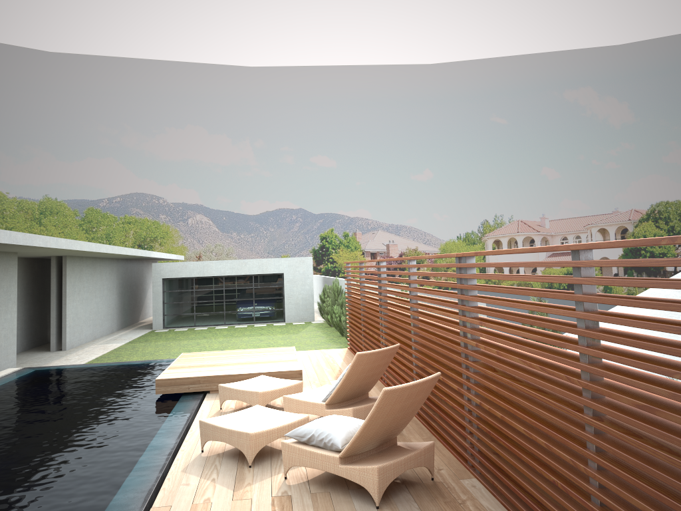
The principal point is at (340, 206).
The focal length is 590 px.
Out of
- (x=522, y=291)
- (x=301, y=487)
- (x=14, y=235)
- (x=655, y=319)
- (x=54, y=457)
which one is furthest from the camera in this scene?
(x=14, y=235)

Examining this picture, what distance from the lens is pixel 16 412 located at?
293 inches

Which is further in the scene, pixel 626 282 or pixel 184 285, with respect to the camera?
pixel 184 285

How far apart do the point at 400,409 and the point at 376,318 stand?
428cm

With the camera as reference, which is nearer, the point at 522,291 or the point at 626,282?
the point at 626,282

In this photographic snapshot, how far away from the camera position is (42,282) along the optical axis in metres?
20.6

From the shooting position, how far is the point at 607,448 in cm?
273

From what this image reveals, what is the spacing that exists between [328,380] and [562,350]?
18.8ft

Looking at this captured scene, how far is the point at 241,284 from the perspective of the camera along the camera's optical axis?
25.4 meters

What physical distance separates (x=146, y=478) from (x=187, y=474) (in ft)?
1.07

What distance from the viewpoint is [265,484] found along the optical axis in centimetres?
461

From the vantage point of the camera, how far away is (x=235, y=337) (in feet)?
67.3

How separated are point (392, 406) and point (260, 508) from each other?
3.84 ft

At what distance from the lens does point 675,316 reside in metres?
10.9

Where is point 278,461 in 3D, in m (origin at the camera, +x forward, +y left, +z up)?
(5.13, 0.54, -2.23)

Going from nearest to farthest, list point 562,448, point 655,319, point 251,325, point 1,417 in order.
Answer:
point 655,319 < point 562,448 < point 1,417 < point 251,325

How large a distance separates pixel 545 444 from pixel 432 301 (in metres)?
2.30

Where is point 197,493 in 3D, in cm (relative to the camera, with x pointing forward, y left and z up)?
(448, 109, -219)

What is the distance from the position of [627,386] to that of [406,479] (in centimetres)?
235

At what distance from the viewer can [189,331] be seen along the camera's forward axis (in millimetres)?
23264

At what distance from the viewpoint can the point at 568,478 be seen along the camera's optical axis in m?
3.10

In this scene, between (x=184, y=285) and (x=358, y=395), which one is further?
(x=184, y=285)

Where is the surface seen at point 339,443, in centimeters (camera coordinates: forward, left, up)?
(439, 1, -177)
